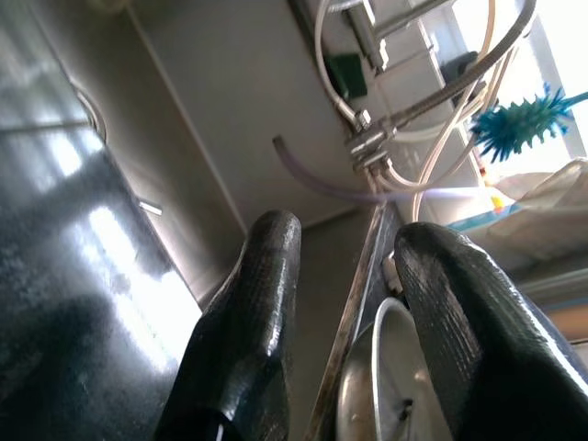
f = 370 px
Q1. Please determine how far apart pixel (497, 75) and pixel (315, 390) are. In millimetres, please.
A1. approximately 355 mm

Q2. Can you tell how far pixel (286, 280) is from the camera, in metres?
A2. approximately 0.069 m

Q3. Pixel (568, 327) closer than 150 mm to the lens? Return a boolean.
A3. false

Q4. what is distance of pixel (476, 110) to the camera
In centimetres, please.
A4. approximately 41.3 cm

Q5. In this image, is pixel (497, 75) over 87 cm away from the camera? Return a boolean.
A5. false

